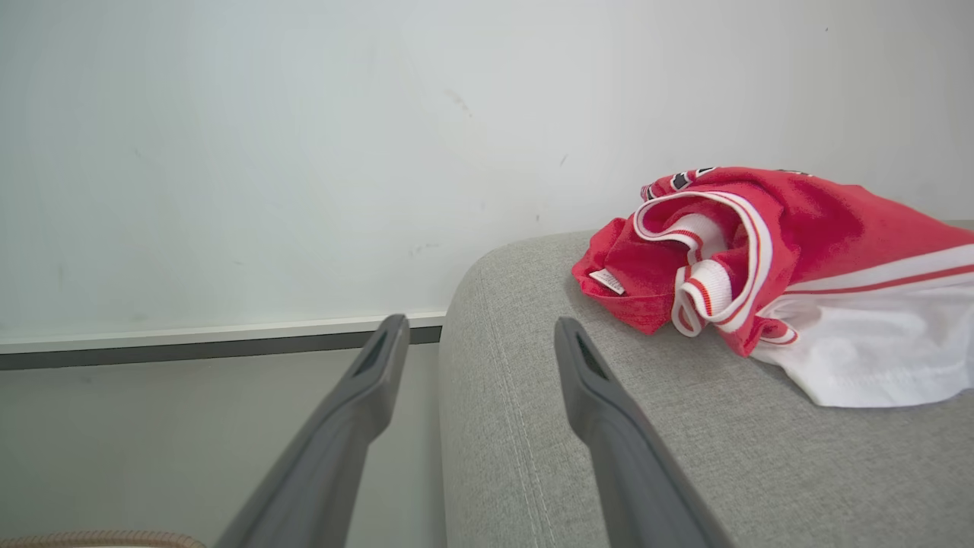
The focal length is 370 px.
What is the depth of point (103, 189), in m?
0.482
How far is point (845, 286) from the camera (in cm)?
17.6
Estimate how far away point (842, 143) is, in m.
0.583
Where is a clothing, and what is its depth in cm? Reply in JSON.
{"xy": [776, 256], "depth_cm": 16.9}
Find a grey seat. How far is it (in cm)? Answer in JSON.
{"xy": [813, 476], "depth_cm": 15.0}
